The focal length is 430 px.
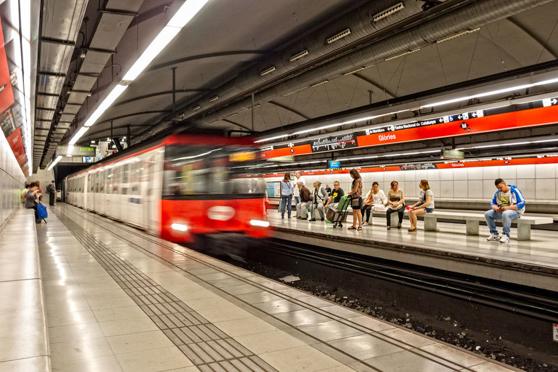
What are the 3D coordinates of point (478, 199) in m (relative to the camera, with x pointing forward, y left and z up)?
(22.67, -10.63, -0.70)

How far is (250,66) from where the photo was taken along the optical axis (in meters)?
14.4

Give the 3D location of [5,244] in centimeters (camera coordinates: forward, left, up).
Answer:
(713, 458, -98)

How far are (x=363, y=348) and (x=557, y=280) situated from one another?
388 cm

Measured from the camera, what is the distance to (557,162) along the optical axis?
19.4 m

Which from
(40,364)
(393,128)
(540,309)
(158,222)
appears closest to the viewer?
(40,364)

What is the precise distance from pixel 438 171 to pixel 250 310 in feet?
73.8

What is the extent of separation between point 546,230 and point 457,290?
7018 millimetres

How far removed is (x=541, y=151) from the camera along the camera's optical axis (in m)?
17.8

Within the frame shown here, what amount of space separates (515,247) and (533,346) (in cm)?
294

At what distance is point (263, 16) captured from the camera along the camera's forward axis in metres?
10.7

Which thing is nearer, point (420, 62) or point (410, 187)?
point (420, 62)

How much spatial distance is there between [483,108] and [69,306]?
9.62 meters

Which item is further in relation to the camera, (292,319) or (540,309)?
(540,309)

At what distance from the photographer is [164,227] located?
30.0ft

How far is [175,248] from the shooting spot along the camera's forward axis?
9.52m

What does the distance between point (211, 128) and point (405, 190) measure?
65.6ft

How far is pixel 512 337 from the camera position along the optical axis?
6230 mm

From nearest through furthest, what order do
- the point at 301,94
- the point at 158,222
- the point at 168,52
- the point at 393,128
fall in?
the point at 158,222 → the point at 168,52 → the point at 393,128 → the point at 301,94

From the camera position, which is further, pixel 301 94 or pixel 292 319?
pixel 301 94

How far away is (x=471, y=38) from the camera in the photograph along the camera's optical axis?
12.8m

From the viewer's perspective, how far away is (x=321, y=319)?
4.54m

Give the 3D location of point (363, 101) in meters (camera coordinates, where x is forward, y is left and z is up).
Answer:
(19.47, -3.87, 3.89)
